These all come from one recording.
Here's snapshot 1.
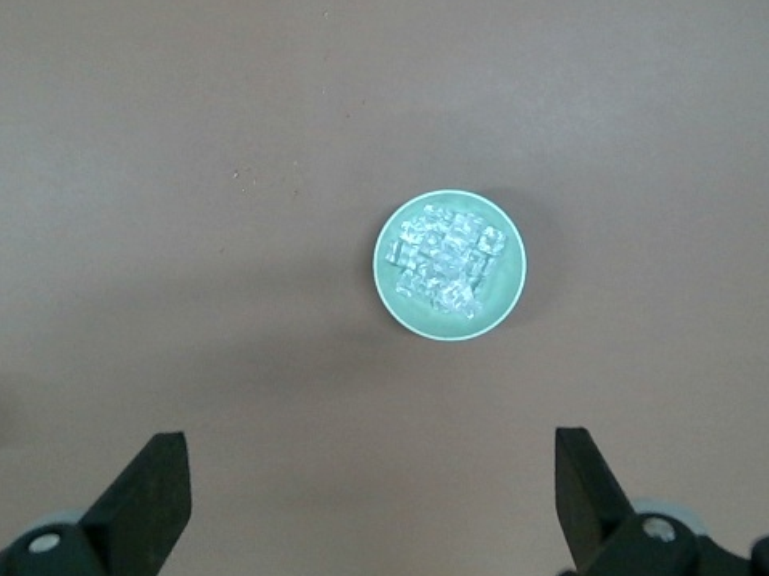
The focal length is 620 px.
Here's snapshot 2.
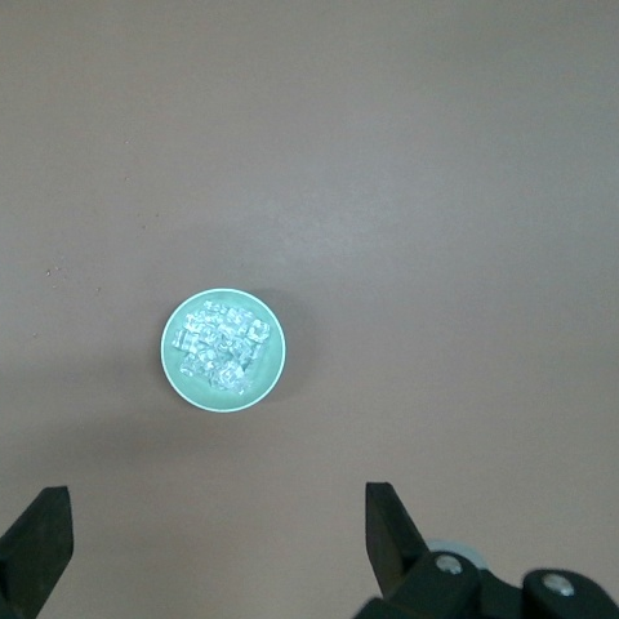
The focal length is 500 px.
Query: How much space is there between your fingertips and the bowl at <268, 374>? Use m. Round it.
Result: 0.39
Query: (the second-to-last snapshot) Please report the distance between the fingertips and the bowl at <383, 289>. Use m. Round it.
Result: 0.40
